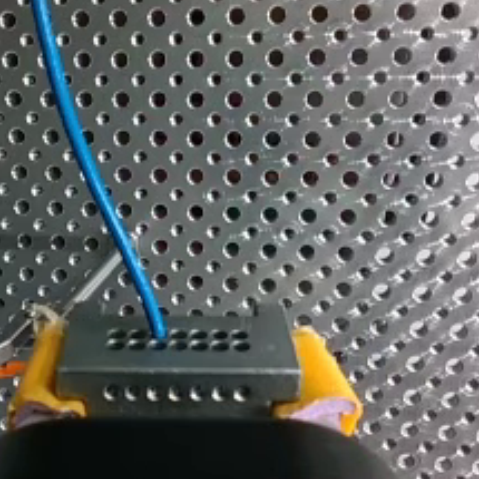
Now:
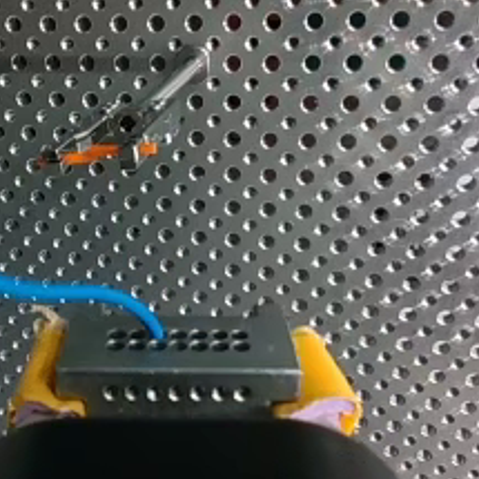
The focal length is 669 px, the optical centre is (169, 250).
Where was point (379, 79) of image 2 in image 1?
[293, 265]
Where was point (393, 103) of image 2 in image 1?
[307, 286]
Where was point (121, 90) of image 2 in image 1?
[56, 265]
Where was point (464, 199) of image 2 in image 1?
[377, 375]
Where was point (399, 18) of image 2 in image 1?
[308, 214]
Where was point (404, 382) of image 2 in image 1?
out of view
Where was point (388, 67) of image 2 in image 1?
[301, 255]
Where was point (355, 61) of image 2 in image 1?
[271, 248]
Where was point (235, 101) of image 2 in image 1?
[163, 278]
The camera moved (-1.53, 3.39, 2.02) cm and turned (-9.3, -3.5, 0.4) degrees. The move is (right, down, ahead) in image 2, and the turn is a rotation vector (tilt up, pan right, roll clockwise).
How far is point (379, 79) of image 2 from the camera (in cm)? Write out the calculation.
In image 1: (293, 265)
Lens distortion: small
With the camera's turn undone = (293, 265) rotated by (9.3, 3.5, -0.4) degrees = (337, 154)
Parallax in y = 154 − 79 = 75 px
Pixels from centre = 154 − 250 = -96 px
Depth = (focal length × move down − pixels from centre × move ahead) / parallax = (669 × 3.39 − (-96) × 2.02) / 75 = (2267.91 − (-193.92)) / 75 = 2461.83 / 75 = 32.8 cm
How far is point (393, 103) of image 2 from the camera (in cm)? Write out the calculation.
In image 1: (307, 286)
Lens distortion: small
With the camera's turn undone = (307, 286) rotated by (9.3, 3.5, -0.4) degrees = (351, 176)
Parallax in y = 176 − 103 = 73 px
Pixels from centre = 176 − 250 = -74 px
Depth = (focal length × move down − pixels from centre × move ahead) / parallax = (669 × 3.39 − (-74) × 2.02) / 73 = (2267.91 − (-149.48)) / 73 = 2417.39 / 73 = 33.1 cm
